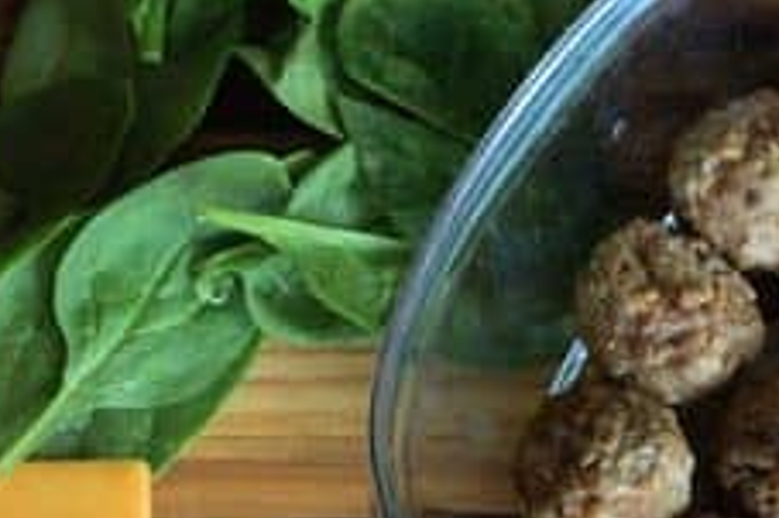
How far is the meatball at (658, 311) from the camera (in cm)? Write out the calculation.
Endpoints: (590, 253), (755, 357)
Real size ≈ 3.1 cm
Size in pixels = √((755 − 590)² + (357 − 253)²) = 195 px
Focal length ≈ 3750 px
Depth = focal length × real size / size in pixels = 3750 × 3.1 / 195 = 59.6 cm
